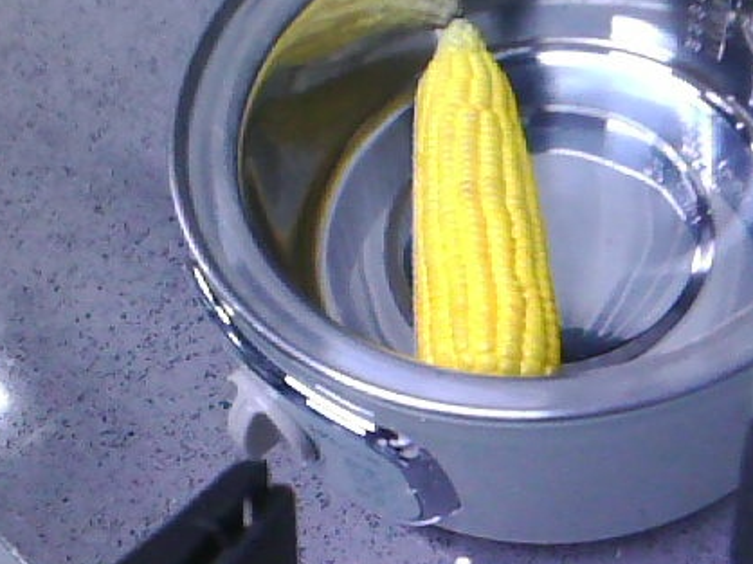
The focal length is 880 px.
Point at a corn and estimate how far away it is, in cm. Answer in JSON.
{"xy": [483, 285], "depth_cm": 29.6}
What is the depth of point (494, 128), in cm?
33.5
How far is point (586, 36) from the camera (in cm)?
37.7
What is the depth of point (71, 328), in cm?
41.7
